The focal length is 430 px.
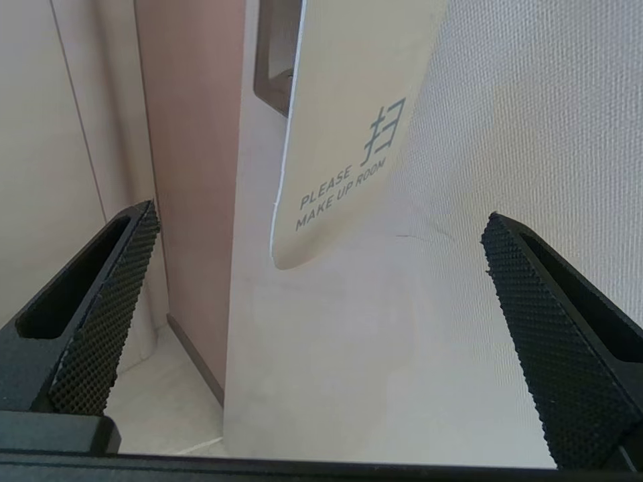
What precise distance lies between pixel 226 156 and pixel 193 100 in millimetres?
85

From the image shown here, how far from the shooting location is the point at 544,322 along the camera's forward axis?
97 mm

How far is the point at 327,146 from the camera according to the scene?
151 millimetres

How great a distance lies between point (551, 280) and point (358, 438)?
385mm

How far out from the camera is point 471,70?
194mm

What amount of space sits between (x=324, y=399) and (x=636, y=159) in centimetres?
36.8

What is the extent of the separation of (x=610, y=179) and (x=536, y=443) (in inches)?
6.64

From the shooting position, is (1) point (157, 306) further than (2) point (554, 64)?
Yes

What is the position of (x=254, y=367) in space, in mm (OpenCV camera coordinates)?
(-94, 174, 583)

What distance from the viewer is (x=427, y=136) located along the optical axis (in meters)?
0.225

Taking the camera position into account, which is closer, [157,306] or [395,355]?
[395,355]

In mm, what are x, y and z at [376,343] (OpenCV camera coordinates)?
(42, 80, 341)

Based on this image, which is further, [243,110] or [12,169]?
[12,169]

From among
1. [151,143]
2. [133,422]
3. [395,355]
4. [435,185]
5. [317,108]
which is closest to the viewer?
[317,108]

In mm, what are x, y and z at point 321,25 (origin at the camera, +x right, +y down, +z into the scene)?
(0, -58, 117)

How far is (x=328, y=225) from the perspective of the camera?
0.194m

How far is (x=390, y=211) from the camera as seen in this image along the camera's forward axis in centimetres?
26.8

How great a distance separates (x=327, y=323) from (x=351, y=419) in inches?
4.52

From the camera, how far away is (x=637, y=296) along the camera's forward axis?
18.7 cm

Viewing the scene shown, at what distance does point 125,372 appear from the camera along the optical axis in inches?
39.24

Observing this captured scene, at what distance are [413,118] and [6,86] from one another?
1.639 ft

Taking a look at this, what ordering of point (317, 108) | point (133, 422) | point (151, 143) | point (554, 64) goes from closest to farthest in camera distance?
point (317, 108) < point (554, 64) < point (151, 143) < point (133, 422)

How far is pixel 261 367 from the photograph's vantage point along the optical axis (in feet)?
1.835
